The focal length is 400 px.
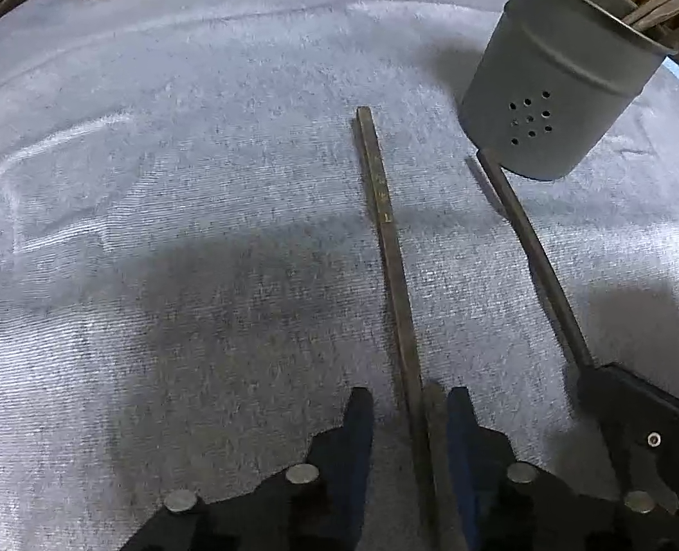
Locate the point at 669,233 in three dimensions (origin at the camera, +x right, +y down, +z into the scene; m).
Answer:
(0.200, -0.030, 0.180)

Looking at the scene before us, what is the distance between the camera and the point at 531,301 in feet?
0.49

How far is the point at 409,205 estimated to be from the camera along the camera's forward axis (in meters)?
0.16

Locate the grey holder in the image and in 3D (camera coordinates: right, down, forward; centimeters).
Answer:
(560,83), at (8.4, -7.9, 12.6)

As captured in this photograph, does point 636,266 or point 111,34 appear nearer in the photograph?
point 636,266

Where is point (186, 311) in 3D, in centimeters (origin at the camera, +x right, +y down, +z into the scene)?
(-5.5, 1.2, 13.3)

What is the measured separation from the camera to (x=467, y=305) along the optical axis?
0.14m

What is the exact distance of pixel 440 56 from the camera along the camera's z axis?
222mm

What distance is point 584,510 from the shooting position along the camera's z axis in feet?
0.19

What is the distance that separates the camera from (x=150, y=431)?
0.372ft

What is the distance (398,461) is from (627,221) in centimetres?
18.0

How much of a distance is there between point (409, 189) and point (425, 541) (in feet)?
0.45

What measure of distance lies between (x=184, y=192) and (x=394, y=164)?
92 millimetres

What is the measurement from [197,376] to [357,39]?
0.702ft

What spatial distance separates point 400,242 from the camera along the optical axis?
0.505 feet

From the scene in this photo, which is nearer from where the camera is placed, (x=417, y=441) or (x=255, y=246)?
(x=417, y=441)

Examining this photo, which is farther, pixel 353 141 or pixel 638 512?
pixel 353 141

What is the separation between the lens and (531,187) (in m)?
0.18
